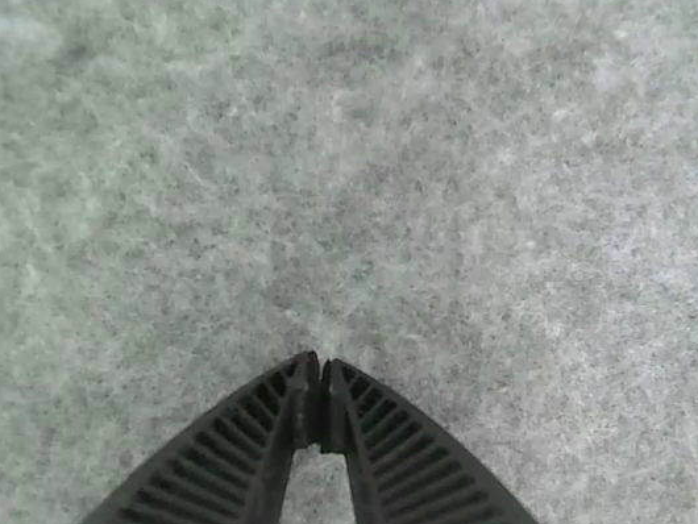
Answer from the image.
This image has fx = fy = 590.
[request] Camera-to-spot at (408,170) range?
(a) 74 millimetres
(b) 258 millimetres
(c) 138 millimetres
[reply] c
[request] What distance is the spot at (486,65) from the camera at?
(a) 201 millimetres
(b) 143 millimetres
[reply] b
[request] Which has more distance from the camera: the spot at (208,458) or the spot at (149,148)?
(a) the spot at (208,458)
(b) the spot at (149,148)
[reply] b
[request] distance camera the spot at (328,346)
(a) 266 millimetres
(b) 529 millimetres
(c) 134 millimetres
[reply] c
